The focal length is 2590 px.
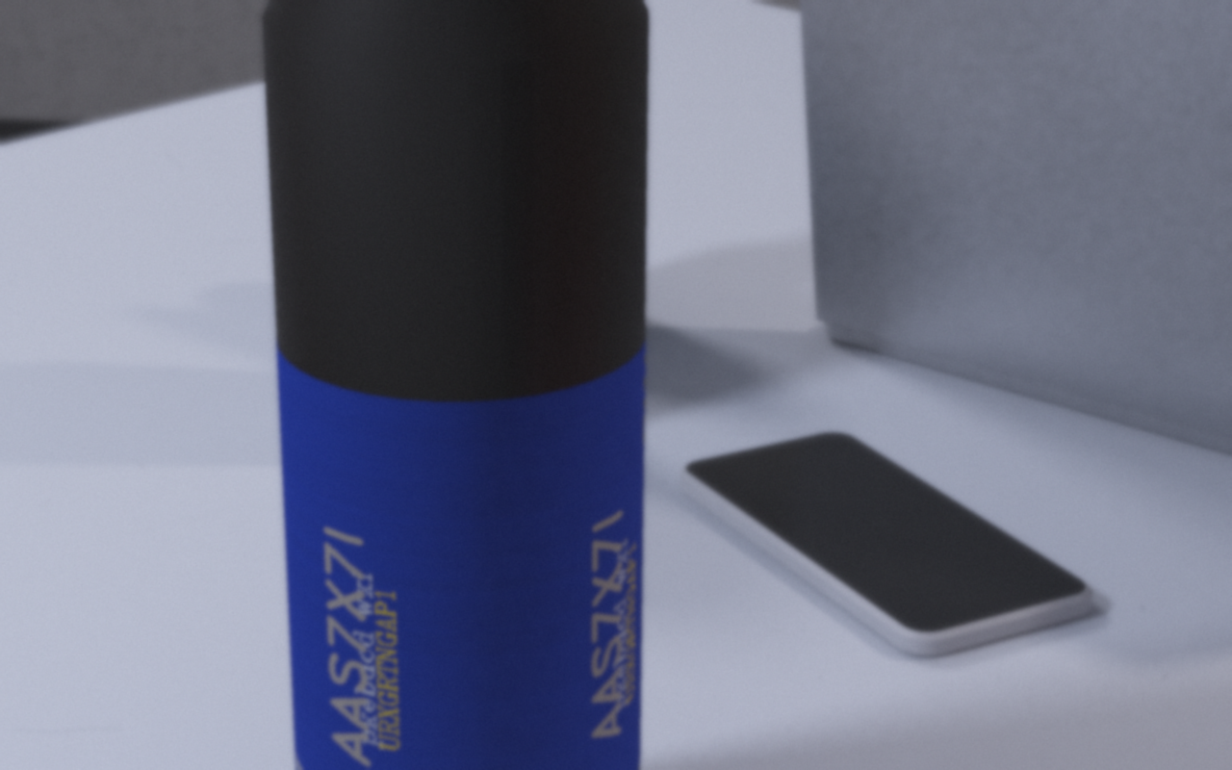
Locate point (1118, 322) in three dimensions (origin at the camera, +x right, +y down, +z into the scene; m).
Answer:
(0.183, -0.023, 0.943)

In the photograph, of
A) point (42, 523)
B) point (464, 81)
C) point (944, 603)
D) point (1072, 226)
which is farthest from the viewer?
point (1072, 226)

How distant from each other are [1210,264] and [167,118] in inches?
24.23

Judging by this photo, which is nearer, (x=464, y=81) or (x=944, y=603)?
(x=464, y=81)

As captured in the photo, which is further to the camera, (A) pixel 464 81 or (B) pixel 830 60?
(B) pixel 830 60

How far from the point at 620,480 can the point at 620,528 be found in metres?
0.01

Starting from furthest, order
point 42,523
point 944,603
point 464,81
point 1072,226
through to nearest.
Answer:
1. point 1072,226
2. point 42,523
3. point 944,603
4. point 464,81

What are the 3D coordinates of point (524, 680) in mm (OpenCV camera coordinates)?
(-21, 69, 605)

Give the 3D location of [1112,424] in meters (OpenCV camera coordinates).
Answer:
(0.185, 0.015, 0.964)

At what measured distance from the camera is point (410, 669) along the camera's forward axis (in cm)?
60.2

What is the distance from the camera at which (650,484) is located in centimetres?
91.1

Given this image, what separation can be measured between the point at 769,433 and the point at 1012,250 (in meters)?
0.11

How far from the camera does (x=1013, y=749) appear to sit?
0.74 m

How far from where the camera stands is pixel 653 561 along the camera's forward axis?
85.4 centimetres

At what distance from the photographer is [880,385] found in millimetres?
998

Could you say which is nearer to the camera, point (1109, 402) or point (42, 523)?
point (42, 523)

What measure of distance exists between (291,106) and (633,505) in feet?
0.42

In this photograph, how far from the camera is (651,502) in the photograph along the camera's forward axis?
89.7 cm

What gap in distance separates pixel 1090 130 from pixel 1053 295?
71mm

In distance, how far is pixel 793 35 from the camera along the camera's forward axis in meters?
1.50

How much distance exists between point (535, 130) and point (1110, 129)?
40.4 centimetres

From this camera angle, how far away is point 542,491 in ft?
1.93

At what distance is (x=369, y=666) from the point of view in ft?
1.99
